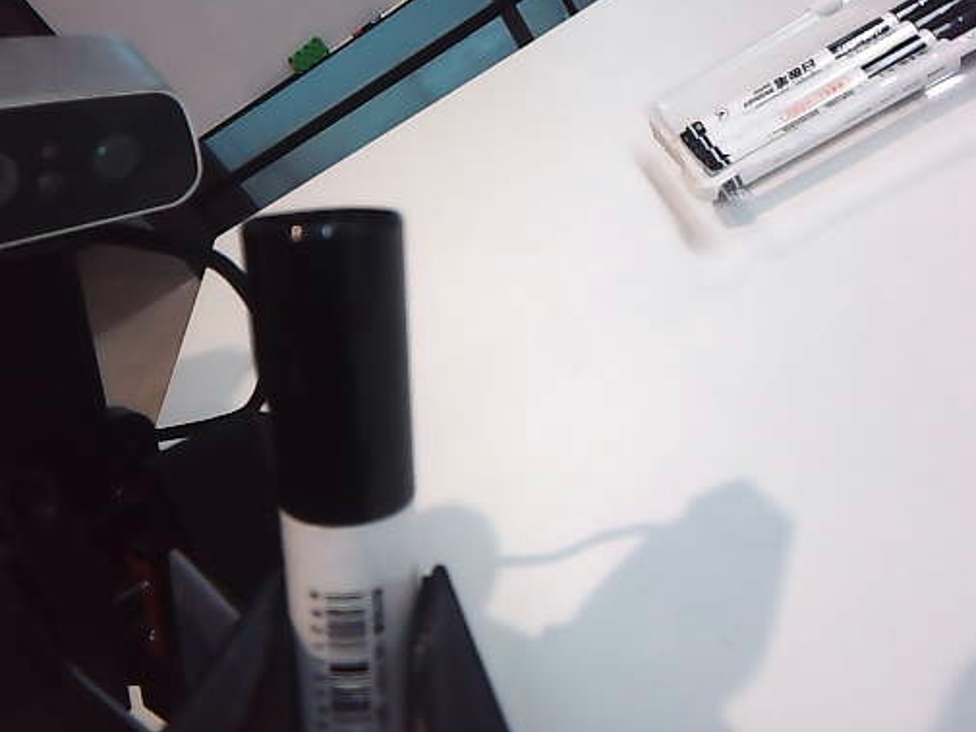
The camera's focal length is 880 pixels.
Prompt: How long is the black cap at pixel (327, 265) at its longest point? Roughly is fine.
Response: About 3 centimetres.

